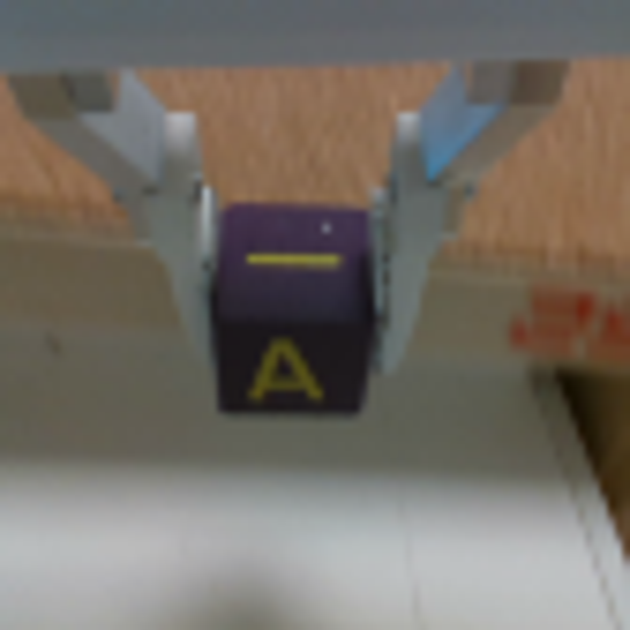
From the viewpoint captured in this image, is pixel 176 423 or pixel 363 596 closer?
pixel 363 596

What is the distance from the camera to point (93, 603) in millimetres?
254

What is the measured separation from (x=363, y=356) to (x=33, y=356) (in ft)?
0.54

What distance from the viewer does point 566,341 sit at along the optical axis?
0.861 ft

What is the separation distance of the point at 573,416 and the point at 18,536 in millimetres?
234

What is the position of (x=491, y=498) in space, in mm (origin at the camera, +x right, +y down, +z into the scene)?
(66, 72, 312)

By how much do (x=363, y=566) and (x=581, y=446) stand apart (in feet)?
0.39

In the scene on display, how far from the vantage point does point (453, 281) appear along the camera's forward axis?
236 millimetres

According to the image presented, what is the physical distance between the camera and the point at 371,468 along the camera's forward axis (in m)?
0.31

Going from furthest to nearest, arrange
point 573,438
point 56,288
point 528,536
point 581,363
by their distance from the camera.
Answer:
1. point 573,438
2. point 528,536
3. point 581,363
4. point 56,288

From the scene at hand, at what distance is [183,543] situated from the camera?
0.27m

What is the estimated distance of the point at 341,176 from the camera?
9.69 inches

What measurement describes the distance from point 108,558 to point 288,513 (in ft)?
0.21

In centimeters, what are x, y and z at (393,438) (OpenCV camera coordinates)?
(2.9, 5.0, 32.2)

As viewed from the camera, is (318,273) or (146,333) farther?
(146,333)

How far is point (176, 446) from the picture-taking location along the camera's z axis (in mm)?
301

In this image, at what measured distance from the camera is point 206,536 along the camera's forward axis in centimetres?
27.8

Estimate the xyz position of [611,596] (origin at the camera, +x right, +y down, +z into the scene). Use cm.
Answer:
(10.5, 10.3, 29.2)

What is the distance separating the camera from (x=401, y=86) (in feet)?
0.97

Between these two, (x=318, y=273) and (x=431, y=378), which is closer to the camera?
(x=318, y=273)

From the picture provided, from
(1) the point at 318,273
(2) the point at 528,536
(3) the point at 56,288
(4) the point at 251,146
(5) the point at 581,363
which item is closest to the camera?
(1) the point at 318,273

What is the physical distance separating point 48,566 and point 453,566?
0.458 feet

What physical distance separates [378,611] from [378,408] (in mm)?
87
